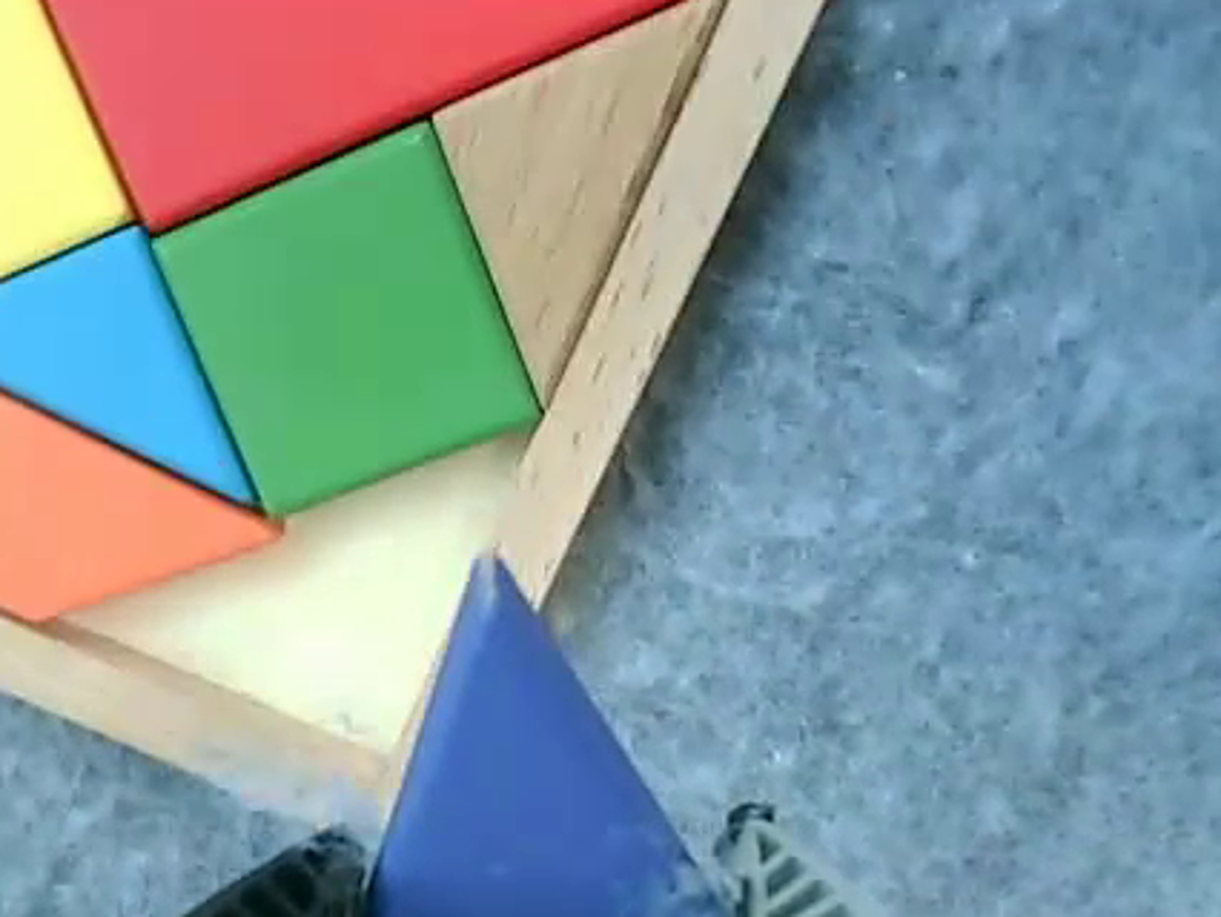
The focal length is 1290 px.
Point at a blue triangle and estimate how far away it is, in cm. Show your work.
Location: (78, 336)
Edge pixels: (75, 422), (153, 259)
Span in pixels = √((153 - 75)² + (422 - 259)²) = 181 px
Real span ≈ 2.2 cm
Distance = focal length × real span / span in pixels = 1290 × 2.2 / 181 = 15.7 cm
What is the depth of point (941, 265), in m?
0.152
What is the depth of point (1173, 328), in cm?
15.1
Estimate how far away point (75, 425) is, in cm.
16.0
